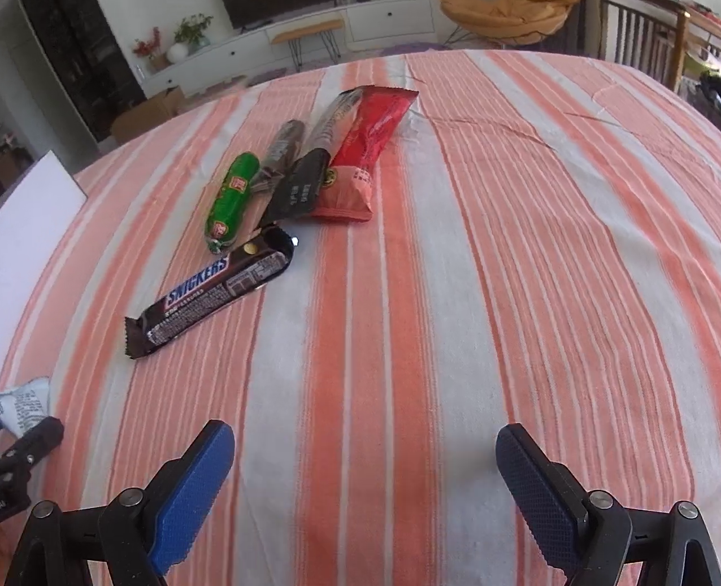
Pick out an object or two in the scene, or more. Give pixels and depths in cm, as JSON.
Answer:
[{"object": "orange-and-white striped tablecloth", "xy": [535, 237], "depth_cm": 16.5}, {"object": "red packet", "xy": [369, 152], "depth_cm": 20.2}, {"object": "green sausage stick", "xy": [231, 200], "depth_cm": 21.0}, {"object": "black packet", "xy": [301, 189], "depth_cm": 18.8}]

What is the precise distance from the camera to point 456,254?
16.8 centimetres

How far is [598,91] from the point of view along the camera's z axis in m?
0.270

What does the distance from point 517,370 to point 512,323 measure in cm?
2.2

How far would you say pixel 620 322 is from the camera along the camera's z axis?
126 millimetres

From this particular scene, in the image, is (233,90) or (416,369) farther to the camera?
(233,90)

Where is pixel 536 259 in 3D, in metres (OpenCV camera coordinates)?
(0.088, -0.019, 0.156)

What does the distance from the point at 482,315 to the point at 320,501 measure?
10.3 cm

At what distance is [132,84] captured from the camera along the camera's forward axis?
6.863 ft

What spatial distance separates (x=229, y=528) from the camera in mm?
109

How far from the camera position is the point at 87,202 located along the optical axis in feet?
1.184

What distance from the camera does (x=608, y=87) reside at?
27.9 centimetres

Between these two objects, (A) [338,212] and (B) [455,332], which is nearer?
(B) [455,332]

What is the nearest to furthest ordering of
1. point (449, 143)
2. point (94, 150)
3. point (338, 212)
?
point (338, 212), point (449, 143), point (94, 150)

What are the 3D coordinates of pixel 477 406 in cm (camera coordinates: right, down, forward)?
(4.5, 4.3, 12.2)

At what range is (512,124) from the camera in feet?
0.771

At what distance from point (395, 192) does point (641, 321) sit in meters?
0.155

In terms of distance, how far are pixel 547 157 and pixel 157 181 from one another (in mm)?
361
